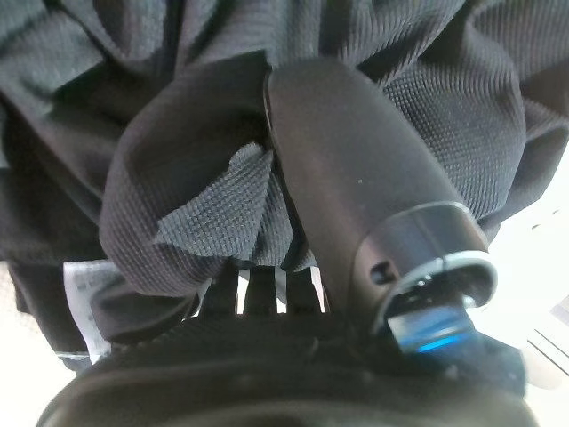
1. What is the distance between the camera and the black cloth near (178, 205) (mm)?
75 millimeters
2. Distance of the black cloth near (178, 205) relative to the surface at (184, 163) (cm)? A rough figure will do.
1 centimeter
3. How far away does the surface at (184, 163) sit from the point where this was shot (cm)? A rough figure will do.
7 centimeters
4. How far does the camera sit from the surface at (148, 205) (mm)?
75 millimeters
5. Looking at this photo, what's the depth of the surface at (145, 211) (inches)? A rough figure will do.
3 inches
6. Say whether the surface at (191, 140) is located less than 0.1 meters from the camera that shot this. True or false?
True
